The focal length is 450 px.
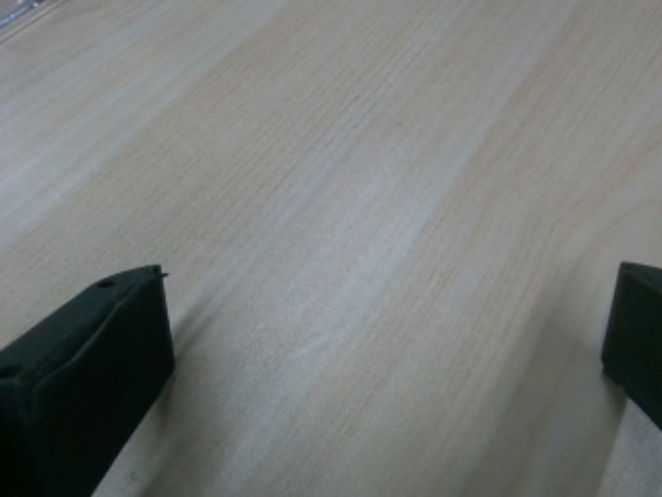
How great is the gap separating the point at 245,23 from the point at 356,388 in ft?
0.415

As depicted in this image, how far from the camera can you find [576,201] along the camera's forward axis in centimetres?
11.8

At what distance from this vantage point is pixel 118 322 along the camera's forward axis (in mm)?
71

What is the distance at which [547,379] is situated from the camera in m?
0.097

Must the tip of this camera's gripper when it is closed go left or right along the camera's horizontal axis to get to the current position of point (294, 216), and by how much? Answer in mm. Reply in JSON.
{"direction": "left", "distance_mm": 24}

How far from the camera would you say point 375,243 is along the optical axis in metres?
0.114

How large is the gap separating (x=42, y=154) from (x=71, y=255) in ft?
0.120

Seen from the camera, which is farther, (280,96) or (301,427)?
(280,96)

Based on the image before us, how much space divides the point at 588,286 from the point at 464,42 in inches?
3.55

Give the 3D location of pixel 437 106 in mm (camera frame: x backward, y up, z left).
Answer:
(-135, 43, -32)

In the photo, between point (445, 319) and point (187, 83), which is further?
point (187, 83)

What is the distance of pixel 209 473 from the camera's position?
92 mm

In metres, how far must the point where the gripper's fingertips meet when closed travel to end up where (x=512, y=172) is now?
0.047

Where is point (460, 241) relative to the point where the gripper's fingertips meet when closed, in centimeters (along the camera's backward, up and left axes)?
(-0.1, 0.9, -1.8)

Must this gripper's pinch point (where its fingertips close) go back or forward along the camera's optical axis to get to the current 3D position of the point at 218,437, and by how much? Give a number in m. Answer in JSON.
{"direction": "back", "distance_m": 0.018}

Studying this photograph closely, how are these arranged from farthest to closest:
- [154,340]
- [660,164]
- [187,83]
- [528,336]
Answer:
[187,83]
[660,164]
[528,336]
[154,340]

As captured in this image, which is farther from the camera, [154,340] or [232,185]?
[232,185]

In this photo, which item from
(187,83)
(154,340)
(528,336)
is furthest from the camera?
(187,83)

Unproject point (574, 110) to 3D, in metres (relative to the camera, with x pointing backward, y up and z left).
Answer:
(-0.133, 0.042, -0.074)

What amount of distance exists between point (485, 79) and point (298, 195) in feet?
0.235

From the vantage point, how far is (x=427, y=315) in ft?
0.345

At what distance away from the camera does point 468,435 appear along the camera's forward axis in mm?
93

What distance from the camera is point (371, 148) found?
0.129 meters

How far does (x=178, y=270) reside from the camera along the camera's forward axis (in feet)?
0.371

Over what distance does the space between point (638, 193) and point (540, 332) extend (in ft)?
0.170

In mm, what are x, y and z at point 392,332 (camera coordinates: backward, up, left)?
(-104, -19, -14)

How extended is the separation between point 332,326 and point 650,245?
8.4 centimetres
